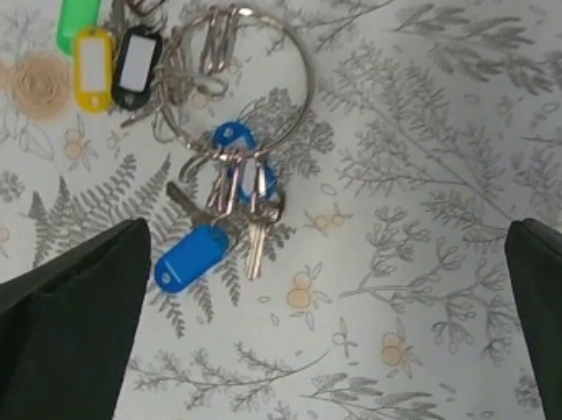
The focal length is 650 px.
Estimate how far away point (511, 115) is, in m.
0.335
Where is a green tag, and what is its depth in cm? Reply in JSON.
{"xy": [81, 7], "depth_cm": 36.7}
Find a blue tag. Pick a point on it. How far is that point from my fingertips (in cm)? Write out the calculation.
Where the fingertips would meet: at (329, 230), depth ≈ 14.9 cm
Blue tag: at (201, 250), depth ≈ 35.4 cm
Forward = object depth - fingertip depth = 35.4 - 14.9 = 20.5 cm
Right of the fingertips ≈ -7.2 cm
Down from the fingertips ≈ 3.7 cm
Total distance = √(forward² + right² + down²) = √(20.5² + (-7.2)² + 3.7²) = 22.0 cm
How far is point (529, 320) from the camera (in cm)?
13.5
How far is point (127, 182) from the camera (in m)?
0.366
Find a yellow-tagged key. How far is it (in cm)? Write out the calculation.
Location: (91, 48)
Edge pixels: (92, 28), (92, 112)
Span in pixels = 112 - 28 = 84 px
True span ≈ 4.7 cm
Depth = focal length × true span / span in pixels = 650 × 4.7 / 84 = 36.4 cm
